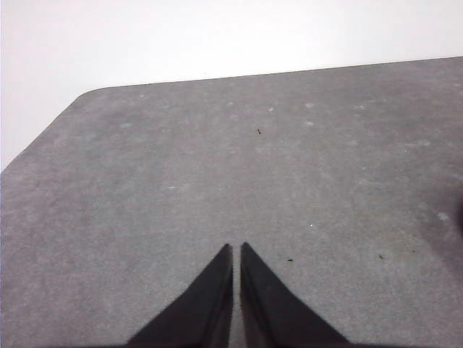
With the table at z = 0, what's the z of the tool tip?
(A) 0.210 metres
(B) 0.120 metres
(B)
